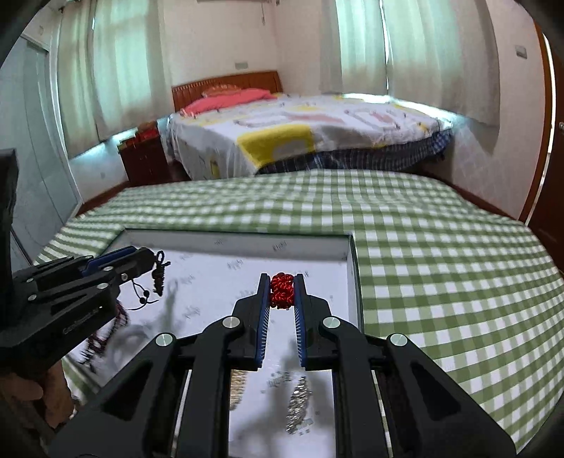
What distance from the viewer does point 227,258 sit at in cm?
25.4

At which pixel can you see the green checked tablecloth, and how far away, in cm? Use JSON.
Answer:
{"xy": [440, 264], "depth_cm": 20.8}

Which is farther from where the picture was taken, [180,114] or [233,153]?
[180,114]

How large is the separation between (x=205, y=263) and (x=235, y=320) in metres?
0.191

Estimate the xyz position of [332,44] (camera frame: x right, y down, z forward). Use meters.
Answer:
(0.456, -1.664, 1.411)

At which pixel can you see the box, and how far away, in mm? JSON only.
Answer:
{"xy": [354, 274], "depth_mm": 182}

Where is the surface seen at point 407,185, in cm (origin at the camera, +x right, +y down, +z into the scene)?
(26.5, -8.9, 39.9)

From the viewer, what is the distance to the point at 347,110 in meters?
0.891

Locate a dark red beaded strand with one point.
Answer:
[100,342]

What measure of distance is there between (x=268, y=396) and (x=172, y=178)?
224.5cm

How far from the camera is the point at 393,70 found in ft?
3.735

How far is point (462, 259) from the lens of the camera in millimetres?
207

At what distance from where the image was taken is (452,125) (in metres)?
1.011

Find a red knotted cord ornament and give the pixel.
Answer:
[281, 291]

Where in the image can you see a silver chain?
(299,401)

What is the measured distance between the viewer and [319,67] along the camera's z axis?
70.11 inches

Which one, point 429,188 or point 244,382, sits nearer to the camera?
point 244,382

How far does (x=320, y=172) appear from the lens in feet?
1.489

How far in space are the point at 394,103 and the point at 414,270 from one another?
1.603m

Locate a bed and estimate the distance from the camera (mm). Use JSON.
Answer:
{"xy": [299, 134], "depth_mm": 557}

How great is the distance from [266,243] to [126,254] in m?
0.147

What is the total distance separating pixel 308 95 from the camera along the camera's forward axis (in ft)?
6.982

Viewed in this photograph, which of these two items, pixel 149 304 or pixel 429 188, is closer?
pixel 149 304
